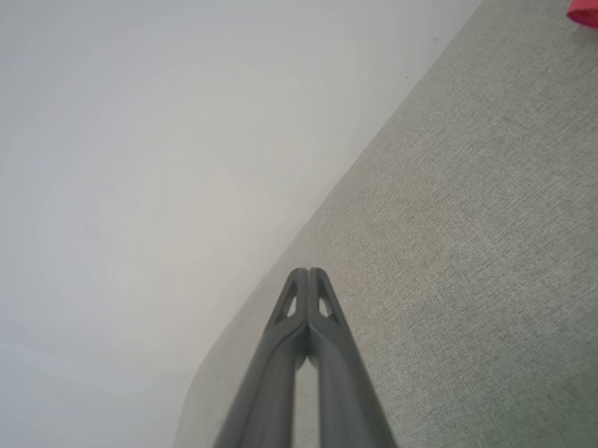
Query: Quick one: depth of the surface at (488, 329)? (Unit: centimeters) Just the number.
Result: 15
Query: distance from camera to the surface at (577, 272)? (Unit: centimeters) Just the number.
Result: 13
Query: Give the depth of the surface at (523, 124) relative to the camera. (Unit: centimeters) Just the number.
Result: 18
